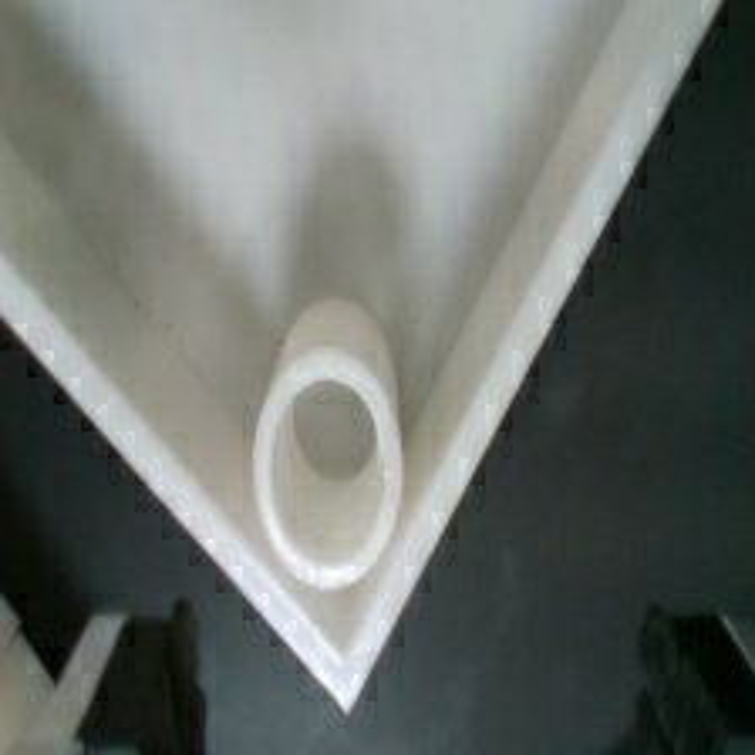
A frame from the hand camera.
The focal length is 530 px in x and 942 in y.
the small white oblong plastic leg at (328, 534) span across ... 1.2 inches.
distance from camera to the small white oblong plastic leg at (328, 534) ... 4.9 inches.
